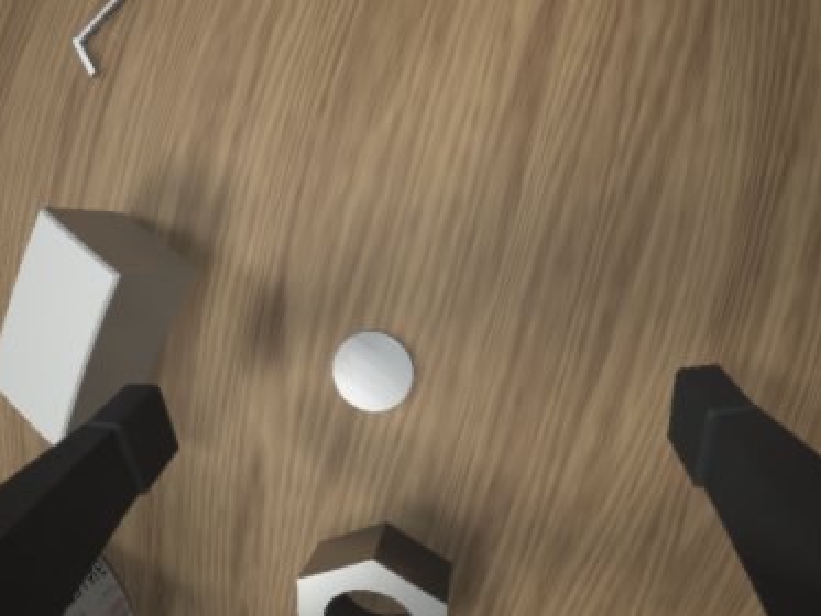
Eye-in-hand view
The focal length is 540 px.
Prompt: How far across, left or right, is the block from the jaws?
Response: Left 7.3 cm

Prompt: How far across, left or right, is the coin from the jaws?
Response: Left 1.2 cm

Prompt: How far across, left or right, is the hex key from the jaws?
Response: Left 9.7 cm

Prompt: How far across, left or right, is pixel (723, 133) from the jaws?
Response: Right 7.9 cm

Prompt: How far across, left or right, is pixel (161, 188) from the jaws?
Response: Left 7.4 cm

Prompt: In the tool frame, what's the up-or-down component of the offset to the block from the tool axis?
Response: Up 2.0 cm

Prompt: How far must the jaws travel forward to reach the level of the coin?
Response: 2.9 cm

